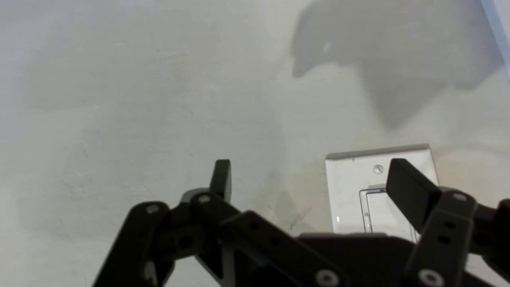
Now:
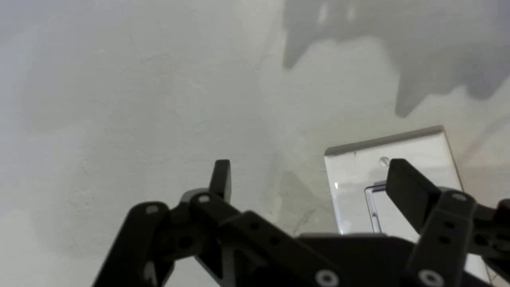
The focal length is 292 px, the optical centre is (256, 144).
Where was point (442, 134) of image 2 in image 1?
[428, 150]
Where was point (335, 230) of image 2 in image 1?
[330, 229]
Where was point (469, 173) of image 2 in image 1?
[448, 185]
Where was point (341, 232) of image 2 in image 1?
[335, 230]
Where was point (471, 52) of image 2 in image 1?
[455, 86]
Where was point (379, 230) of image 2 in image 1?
[370, 229]
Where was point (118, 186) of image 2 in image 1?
[118, 172]
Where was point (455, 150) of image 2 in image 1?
[438, 165]
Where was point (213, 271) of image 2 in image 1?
on the gripper
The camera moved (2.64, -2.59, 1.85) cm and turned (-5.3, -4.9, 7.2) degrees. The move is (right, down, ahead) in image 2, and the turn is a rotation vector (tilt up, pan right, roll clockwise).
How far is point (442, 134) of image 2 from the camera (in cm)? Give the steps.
Same point in image 1: (428, 150)
Lens distortion: small
With the camera's turn undone = (428, 150) rotated by (5.3, 4.9, -7.2) degrees = (462, 98)
Shift in y = 98 - 134 = -36 px
Pixels from centre = 98 - 144 = -46 px
Depth = (focal length * move down - pixels from centre * move ahead) / shift = (292 * (-2.59) - (-46) * 1.85) / (-36) = (-756.28 - (-85.1)) / (-36) = -671.18 / (-36) = 18.6 cm
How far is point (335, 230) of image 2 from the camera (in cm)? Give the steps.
Same point in image 1: (330, 229)
Lens distortion: small
With the camera's turn undone = (330, 229) rotated by (5.3, 4.9, -7.2) degrees = (364, 191)
Shift in y = 191 - 230 = -39 px
Pixels from centre = 191 - 144 = 47 px
Depth = (focal length * move down - pixels from centre * move ahead) / shift = (292 * (-2.59) - 47 * 1.85) / (-39) = (-756.28 - 86.95) / (-39) = -843.23 / (-39) = 21.6 cm
